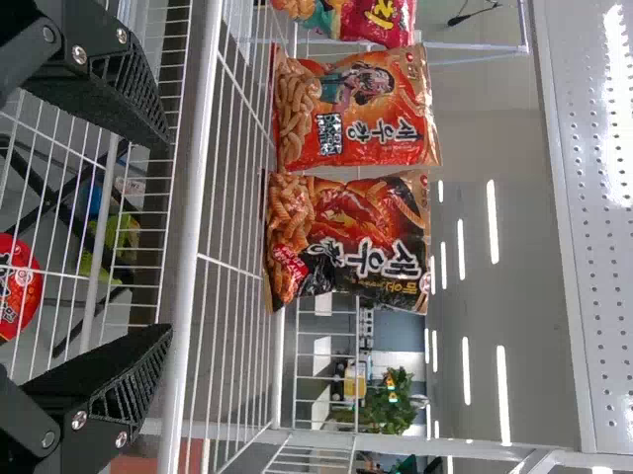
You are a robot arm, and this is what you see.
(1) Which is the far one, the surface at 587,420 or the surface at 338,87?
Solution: The surface at 338,87.
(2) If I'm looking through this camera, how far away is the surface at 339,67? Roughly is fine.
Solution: Approx. 0.55 meters.
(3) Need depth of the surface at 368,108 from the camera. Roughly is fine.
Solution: Approx. 0.52 meters.
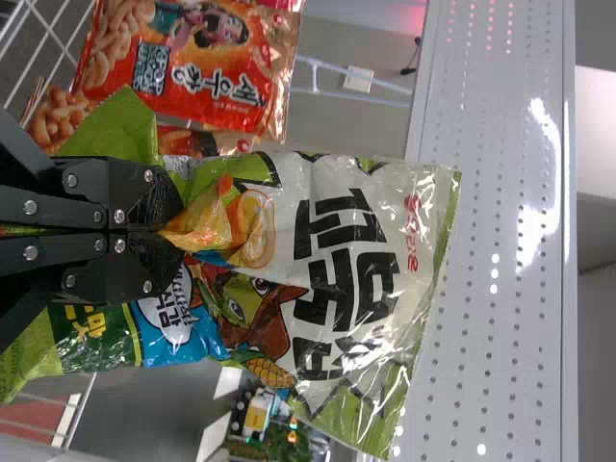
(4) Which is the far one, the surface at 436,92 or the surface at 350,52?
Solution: The surface at 350,52.
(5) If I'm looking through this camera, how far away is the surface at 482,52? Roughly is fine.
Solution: Approx. 0.47 meters.
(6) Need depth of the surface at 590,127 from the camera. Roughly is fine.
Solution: Approx. 1.61 meters.
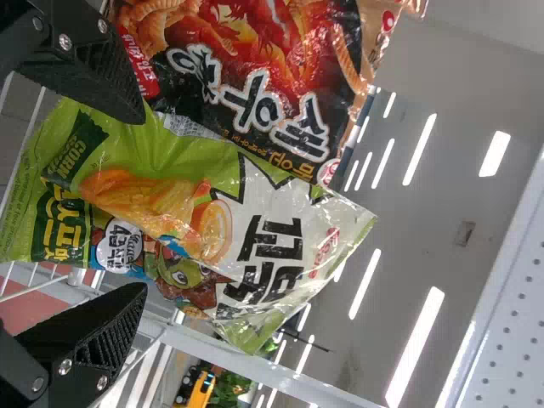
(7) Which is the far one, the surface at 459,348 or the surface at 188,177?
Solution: The surface at 459,348.
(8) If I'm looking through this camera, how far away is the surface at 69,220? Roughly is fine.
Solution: Approx. 0.22 meters.
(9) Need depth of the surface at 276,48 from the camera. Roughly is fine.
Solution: Approx. 0.22 meters.
